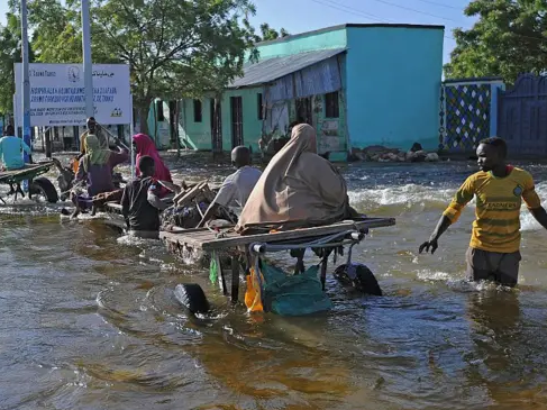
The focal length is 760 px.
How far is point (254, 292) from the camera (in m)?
6.535
